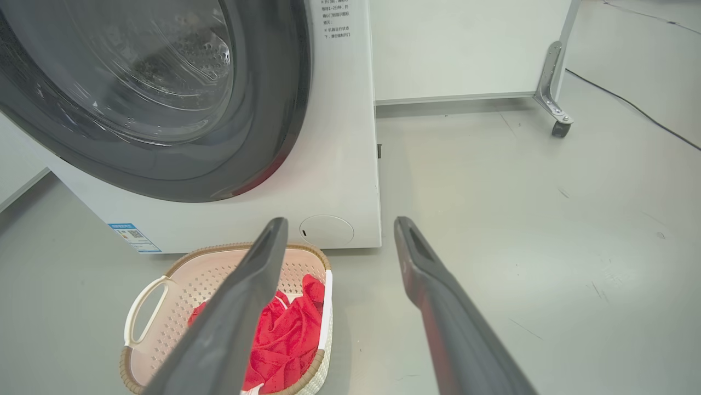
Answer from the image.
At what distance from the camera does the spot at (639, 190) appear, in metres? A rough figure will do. About 0.63 m.
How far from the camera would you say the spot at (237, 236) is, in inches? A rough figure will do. About 23 in.
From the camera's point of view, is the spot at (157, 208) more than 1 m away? No.
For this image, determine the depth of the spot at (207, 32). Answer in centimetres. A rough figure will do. About 35 cm.
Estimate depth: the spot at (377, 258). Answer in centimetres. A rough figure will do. About 60 cm.
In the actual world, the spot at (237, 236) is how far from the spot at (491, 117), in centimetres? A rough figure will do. About 94 cm.
